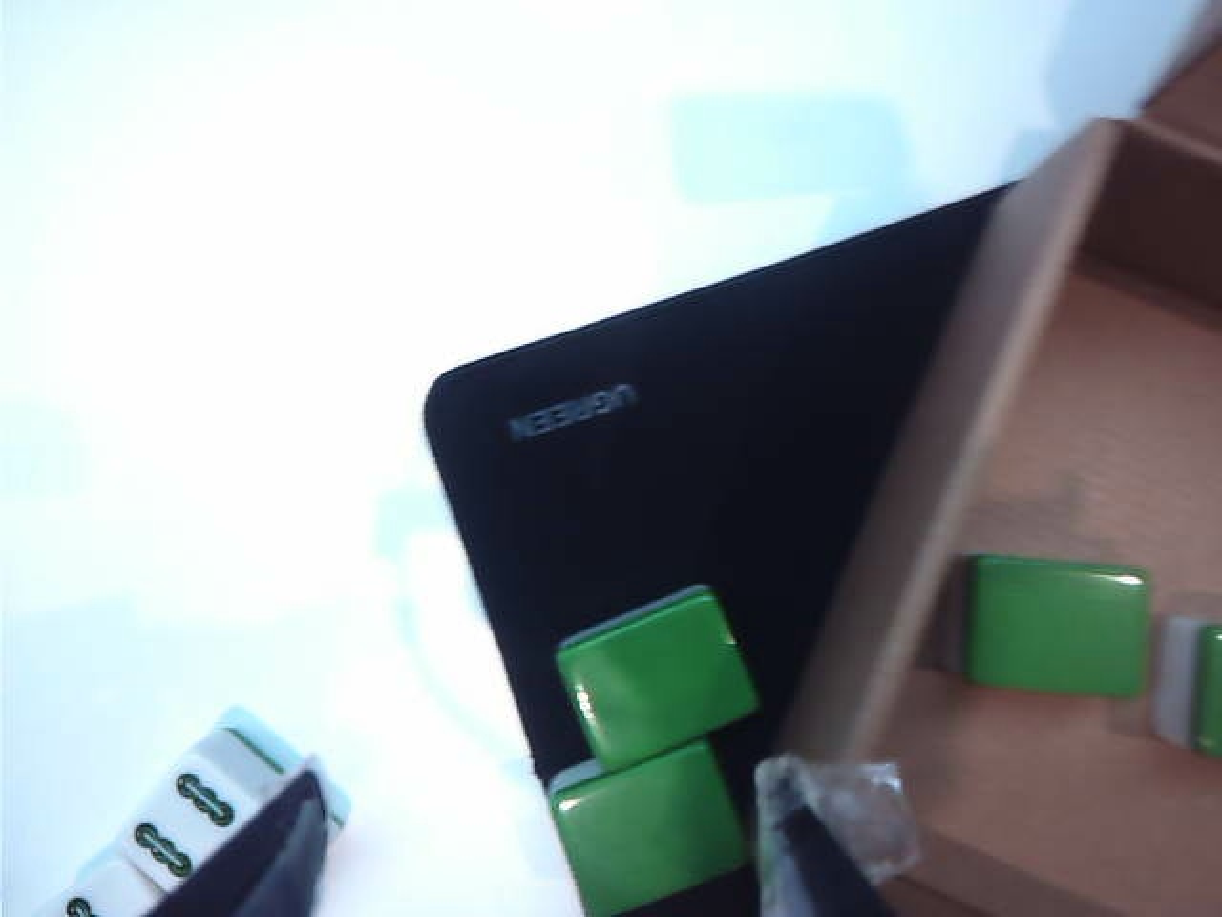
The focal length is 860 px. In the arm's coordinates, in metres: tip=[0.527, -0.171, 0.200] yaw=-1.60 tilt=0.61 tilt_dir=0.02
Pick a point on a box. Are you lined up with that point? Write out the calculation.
Box: at (1062, 434)
Where the gripper would land if it went straight down: (607, 661)
Error right in the picture ~ 0.122 m
Error up in the picture ~ 0.063 m
Picture right, in the arm's axes = (cos(yaw), sin(yaw)) = (cos(-1.60), sin(-1.60)) = (-0.029, -1.000)
Picture up, in the arm's axes = (-sin(yaw), cos(yaw)) = (1.000, -0.029)
Move = error right * picture right + error up * picture up = 0.122 * (-0.029, -1.000) + 0.063 * (1.000, -0.029) = (0.059, -0.124) m
Target = tip + move = (0.527, -0.171) + (0.059, -0.124) = (0.586, -0.295) m
Distance to move = sqrt(0.059**2 + (-0.124)**2) = 0.137 m
Lined up (within 0.02 m)? 0.137 >= 0.02, so no
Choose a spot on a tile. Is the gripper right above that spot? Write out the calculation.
Tile: at (655, 677)
Where the gripper would land if it went straight down: (607, 661)
Error right in the picture ~ 0.012 m
Error up in the picture ~ -0.004 m
Picture right, in the arm's axes = (cos(yaw), sin(yaw)) = (cos(-1.60), sin(-1.60)) = (-0.029, -1.000)
Picture up, in the arm's axes = (-sin(yaw), cos(yaw)) = (1.000, -0.029)
Move = error right * picture right + error up * picture up = 0.012 * (-0.029, -1.000) + (-0.004) * (1.000, -0.029) = (-0.004, -0.012) m
Target = tip + move = (0.527, -0.171) + (-0.004, -0.012) = (0.523, -0.183) m
Distance to move = sqrt((-0.004)**2 + (-0.012)**2) = 0.013 m
Lined up (within 0.02 m)? 0.013 < 0.02, so yes
